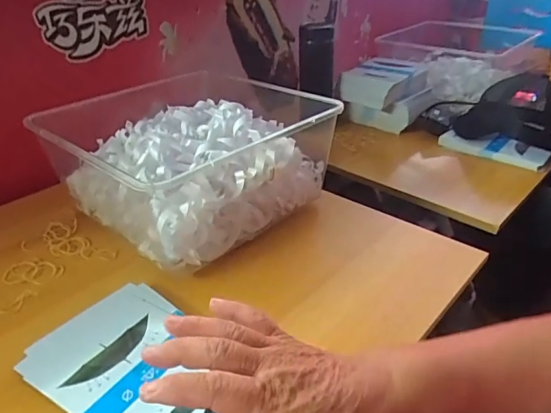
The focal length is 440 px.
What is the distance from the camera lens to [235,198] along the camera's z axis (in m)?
0.50

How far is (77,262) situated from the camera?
54.0 cm

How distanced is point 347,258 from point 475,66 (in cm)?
79.5

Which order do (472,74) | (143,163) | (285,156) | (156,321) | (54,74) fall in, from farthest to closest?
(472,74), (54,74), (285,156), (143,163), (156,321)

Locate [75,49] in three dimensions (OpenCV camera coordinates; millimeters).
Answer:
(-309, -243, 704)

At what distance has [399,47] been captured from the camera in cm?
113.0

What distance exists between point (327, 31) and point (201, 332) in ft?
2.51

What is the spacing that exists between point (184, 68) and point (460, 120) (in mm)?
584

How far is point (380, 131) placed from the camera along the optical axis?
1.00 m

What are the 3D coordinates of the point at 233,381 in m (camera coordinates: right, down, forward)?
(-0.022, 0.094, 0.236)

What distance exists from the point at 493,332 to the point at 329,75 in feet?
2.40

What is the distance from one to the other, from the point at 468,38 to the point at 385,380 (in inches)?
55.42

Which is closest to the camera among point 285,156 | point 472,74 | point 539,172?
point 285,156

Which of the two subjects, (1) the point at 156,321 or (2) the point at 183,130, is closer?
(1) the point at 156,321

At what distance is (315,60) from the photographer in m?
0.90

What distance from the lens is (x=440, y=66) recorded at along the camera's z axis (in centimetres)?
117.6

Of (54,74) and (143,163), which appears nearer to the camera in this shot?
(143,163)

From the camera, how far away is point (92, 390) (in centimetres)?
36.9

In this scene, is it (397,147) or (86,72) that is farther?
(397,147)

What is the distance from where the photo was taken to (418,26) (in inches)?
48.45

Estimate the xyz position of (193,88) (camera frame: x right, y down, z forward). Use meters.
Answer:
(-0.146, -0.209, 0.801)

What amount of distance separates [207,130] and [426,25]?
38.29 inches

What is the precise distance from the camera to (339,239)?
0.58 meters
